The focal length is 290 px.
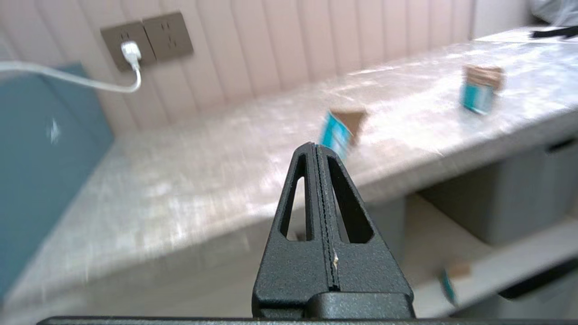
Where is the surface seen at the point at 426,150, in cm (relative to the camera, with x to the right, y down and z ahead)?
(16.0, -1.9, 33.8)

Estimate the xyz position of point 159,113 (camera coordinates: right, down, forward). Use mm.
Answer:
(-299, -122, 677)

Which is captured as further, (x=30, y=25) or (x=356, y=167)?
(x=30, y=25)

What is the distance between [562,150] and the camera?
23.24 inches

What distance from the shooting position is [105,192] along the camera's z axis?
1.461ft

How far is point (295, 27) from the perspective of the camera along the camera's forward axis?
66.7cm

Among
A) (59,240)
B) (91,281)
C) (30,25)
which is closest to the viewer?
(91,281)

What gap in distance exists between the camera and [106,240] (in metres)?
0.330

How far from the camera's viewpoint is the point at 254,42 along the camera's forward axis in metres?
0.658

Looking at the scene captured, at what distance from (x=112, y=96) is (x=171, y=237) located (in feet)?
1.547

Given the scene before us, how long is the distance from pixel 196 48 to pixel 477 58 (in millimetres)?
587

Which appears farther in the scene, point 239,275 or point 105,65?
point 105,65

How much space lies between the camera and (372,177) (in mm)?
325

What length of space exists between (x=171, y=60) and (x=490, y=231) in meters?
0.848

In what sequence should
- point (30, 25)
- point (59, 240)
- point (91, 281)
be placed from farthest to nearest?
1. point (30, 25)
2. point (59, 240)
3. point (91, 281)

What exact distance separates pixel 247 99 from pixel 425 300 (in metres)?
0.608

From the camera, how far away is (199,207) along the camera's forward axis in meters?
0.344

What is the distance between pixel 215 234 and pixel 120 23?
502mm

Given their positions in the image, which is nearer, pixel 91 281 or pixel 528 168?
pixel 91 281

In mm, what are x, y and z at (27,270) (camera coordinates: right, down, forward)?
(-283, 113, 316)

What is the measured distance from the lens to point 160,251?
11.45 inches

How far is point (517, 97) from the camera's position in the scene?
0.398 m

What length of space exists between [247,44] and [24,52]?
0.420 metres
